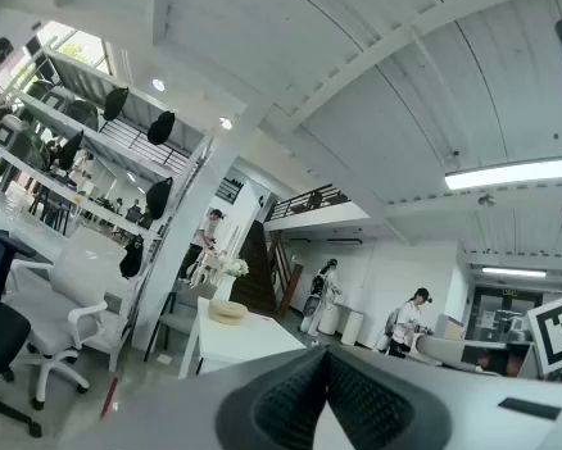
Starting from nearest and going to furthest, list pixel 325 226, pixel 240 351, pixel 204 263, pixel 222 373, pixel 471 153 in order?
1. pixel 222 373
2. pixel 240 351
3. pixel 471 153
4. pixel 204 263
5. pixel 325 226

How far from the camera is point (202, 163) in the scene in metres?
1.901

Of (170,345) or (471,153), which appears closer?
(471,153)

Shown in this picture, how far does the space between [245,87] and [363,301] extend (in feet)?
13.704

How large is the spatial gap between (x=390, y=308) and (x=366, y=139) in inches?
118.48

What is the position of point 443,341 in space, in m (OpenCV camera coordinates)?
(0.180, 0.131, 0.146)

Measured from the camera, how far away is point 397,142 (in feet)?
6.000

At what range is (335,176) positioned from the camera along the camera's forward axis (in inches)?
100.43

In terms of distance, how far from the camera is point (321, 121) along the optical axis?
211.3 centimetres

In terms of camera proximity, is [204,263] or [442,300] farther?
[204,263]

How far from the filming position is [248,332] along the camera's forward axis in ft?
3.064

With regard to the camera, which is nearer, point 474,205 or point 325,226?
point 474,205

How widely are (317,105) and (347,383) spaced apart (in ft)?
7.014

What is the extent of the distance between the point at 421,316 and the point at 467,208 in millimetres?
1989

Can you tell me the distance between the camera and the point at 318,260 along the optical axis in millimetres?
5351

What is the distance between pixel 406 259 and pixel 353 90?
3.188m

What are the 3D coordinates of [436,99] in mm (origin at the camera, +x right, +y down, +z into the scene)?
(1224, -1122, 1171)

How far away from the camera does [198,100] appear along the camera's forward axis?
134.17 inches

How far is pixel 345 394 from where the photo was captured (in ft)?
0.223

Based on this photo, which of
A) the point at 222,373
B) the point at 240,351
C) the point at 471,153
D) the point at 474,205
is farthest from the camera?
the point at 474,205

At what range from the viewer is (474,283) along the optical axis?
3254mm

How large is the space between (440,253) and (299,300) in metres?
3.774

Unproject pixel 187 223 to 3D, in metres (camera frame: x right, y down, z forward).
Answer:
(-0.836, -0.024, 1.727)
